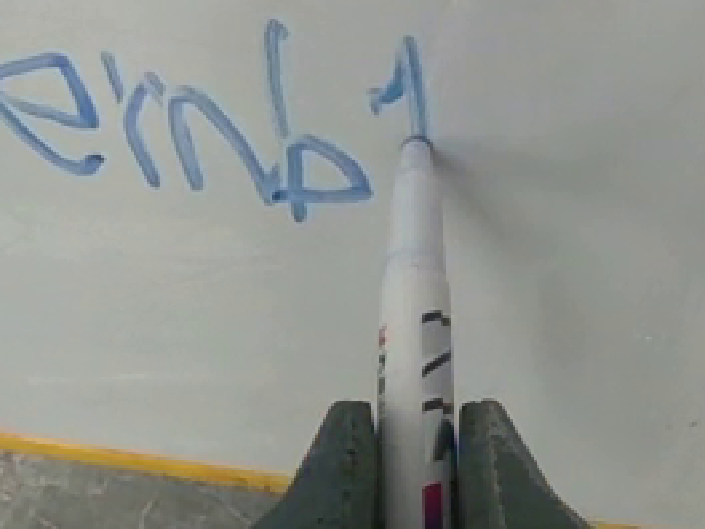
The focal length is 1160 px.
- pixel (196,244) distance from viewpoint: 8.2 inches
- distance between pixel (615,356) and pixel (484,468): 4.0 inches
- the marker depth value: 6.3 inches
